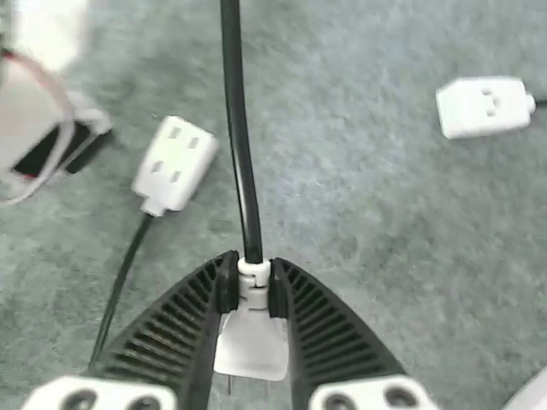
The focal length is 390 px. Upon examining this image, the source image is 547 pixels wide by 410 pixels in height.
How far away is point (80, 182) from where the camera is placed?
0.25m

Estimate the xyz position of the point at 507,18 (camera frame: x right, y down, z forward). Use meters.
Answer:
(0.156, -0.124, 0.259)

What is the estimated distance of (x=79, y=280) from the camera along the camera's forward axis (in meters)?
0.24

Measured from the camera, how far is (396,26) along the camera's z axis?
0.26 metres

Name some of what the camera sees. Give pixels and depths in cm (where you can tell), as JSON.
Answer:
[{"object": "black cord", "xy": [235, 128]}, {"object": "white two-prong plug", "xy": [251, 346], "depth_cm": 13.6}, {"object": "grey counter", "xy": [385, 221], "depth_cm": 24.2}]

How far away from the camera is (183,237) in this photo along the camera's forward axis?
24.8 centimetres

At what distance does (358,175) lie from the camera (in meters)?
0.25

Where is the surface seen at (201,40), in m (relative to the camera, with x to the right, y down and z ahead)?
(-0.050, -0.115, 0.270)

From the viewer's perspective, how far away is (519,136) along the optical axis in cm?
24.7

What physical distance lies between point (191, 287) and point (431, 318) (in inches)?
6.98

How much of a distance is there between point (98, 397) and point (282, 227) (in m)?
0.18

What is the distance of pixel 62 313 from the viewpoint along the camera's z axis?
240 millimetres

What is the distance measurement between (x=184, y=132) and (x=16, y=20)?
0.519 feet

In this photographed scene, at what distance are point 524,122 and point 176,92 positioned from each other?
223mm

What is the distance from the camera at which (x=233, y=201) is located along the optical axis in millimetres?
252
